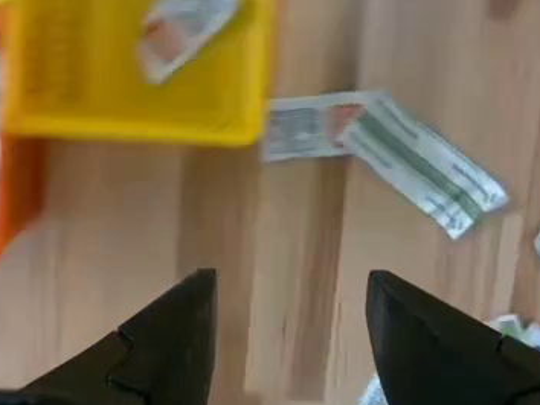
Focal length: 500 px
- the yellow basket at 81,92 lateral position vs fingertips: Left 0.098 m
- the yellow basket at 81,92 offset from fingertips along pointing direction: 0.166 m
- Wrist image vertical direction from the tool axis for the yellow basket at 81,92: Up
